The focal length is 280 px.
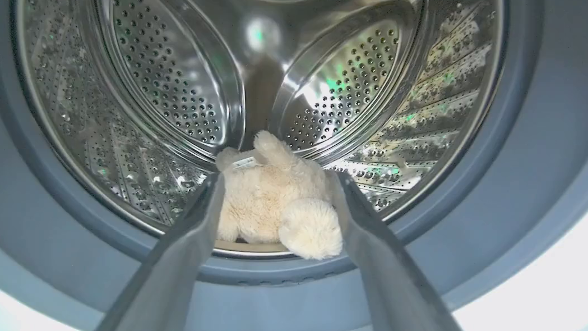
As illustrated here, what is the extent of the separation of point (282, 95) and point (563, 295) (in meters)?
0.433

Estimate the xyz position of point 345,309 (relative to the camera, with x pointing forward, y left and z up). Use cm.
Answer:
(21.1, -3.8, -11.0)

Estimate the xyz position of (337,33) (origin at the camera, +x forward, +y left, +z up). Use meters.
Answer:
(0.459, -0.070, 0.219)

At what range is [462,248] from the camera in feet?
0.619

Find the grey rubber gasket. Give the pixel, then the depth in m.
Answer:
[537, 137], 0.152 m

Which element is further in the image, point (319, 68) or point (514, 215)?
point (319, 68)

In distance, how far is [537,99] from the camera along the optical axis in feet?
0.485

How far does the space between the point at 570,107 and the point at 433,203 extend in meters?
0.107

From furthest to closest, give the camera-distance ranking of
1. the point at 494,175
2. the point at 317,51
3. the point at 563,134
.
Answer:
the point at 317,51 > the point at 494,175 > the point at 563,134

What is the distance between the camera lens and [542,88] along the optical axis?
143mm

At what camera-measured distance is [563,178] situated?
0.471 ft

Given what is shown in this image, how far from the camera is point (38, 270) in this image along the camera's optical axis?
150 mm

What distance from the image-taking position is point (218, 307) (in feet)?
0.698

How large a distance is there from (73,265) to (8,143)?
3.31 inches

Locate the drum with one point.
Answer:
[162, 70]

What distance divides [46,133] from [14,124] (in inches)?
1.02

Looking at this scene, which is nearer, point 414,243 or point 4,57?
point 4,57

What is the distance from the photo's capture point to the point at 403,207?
0.239 m

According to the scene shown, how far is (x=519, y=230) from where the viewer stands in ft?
0.536
